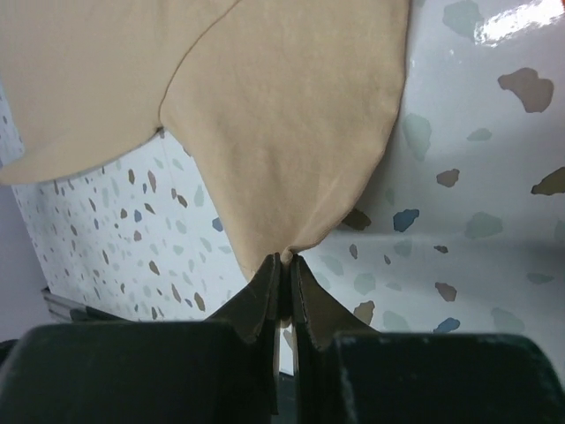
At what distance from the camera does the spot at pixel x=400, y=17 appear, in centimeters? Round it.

14 centimeters

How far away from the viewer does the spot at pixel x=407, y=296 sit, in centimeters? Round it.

18 centimeters

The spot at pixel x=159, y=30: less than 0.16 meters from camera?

no

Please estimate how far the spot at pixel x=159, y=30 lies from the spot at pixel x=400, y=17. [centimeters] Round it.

18 centimeters

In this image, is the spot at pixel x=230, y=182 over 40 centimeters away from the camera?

no

